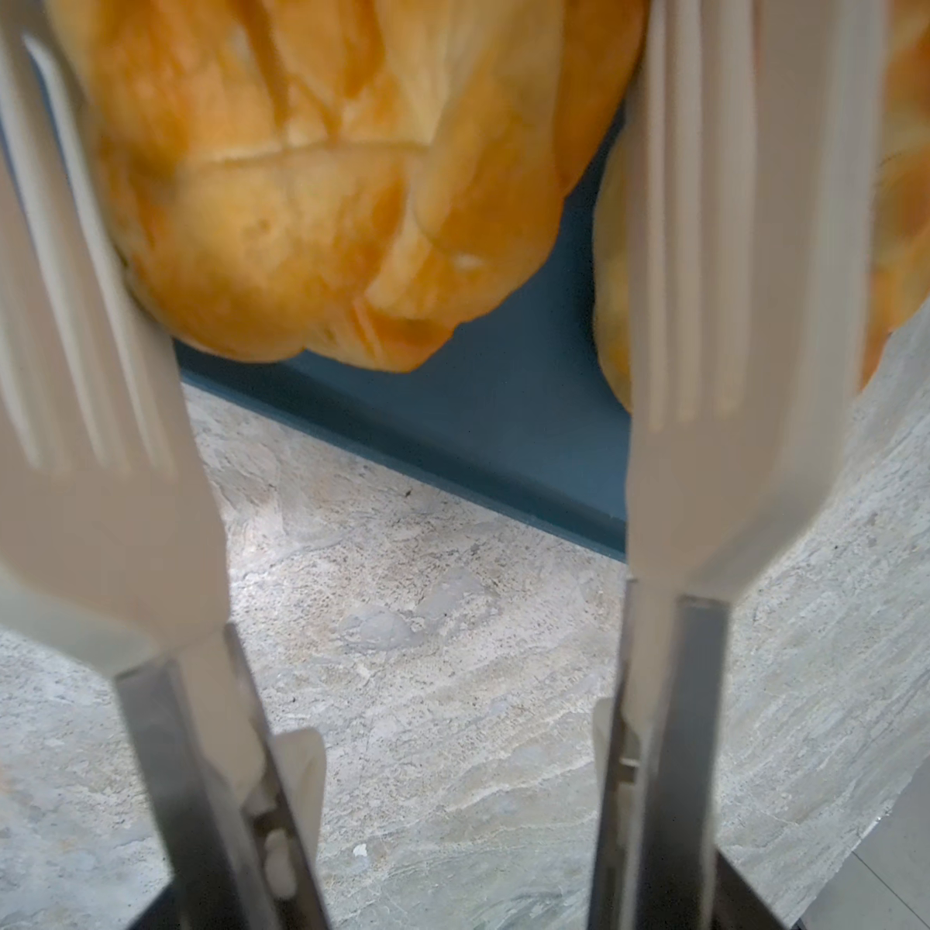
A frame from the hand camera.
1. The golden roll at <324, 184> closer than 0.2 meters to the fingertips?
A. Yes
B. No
A. Yes
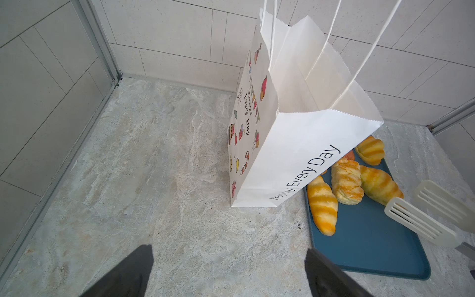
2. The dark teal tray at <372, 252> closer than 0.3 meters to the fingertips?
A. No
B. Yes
A. No
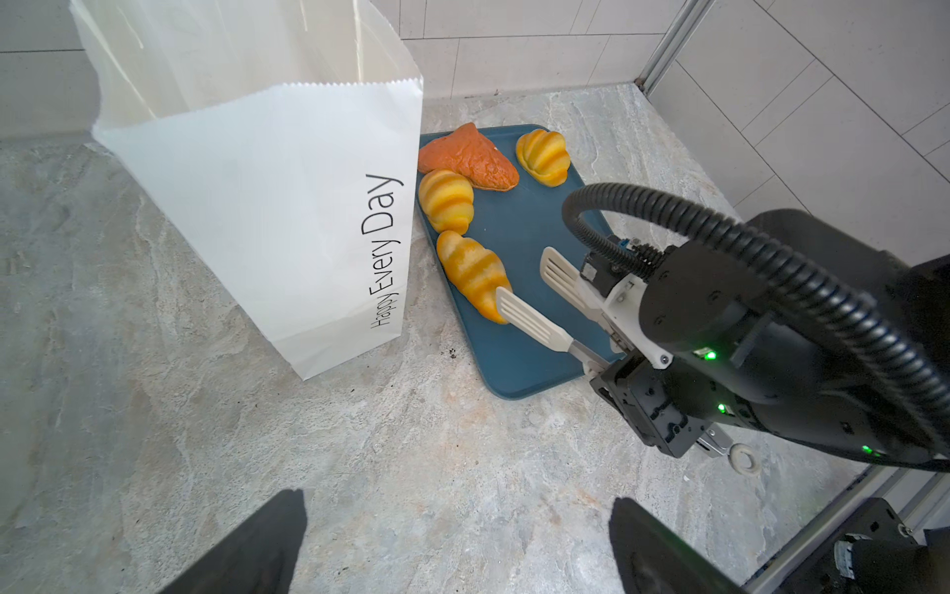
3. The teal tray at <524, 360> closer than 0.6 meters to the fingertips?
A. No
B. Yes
B. Yes
